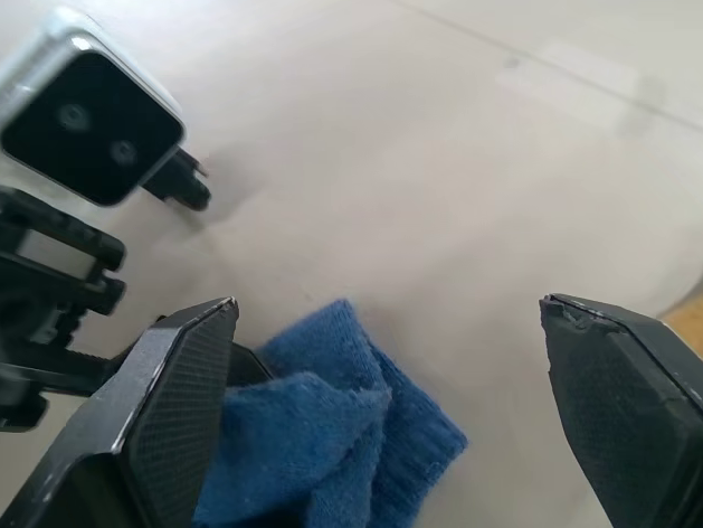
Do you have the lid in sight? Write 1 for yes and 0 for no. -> 0
